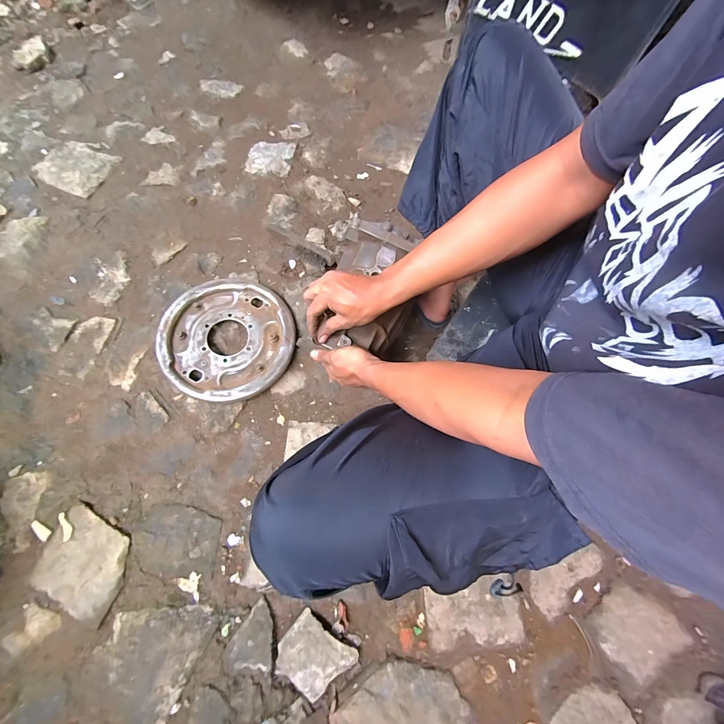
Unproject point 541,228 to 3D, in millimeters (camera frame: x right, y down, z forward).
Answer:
(201, -150, 373)

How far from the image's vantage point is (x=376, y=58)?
115.3 cm

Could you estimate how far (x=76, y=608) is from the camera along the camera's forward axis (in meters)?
0.603

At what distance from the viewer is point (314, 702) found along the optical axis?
0.569 m

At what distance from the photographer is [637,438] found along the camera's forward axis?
18.1 cm

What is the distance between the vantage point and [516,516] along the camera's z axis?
313 mm

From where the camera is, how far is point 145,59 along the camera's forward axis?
1.112 m

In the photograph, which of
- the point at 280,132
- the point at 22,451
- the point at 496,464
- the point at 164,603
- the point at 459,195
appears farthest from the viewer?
the point at 280,132

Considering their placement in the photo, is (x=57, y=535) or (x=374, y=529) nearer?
(x=374, y=529)

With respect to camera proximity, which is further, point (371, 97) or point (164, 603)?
point (371, 97)

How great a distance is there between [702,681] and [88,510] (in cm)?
115.0

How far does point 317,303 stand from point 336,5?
4.701 ft

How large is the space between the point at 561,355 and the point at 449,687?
0.641 m

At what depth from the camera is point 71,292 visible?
820mm

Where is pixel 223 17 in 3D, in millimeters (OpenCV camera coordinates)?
(-497, -1238, 1195)

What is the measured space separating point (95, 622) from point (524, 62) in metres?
1.106

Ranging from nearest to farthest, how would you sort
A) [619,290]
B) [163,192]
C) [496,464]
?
[619,290]
[496,464]
[163,192]

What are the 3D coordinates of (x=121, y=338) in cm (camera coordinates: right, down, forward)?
(-56.8, -5.5, 78.7)

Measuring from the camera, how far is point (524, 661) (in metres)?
0.596

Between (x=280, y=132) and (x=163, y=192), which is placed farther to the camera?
(x=280, y=132)

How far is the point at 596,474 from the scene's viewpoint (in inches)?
8.07

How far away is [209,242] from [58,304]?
15.15 inches

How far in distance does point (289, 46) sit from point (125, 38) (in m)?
0.554
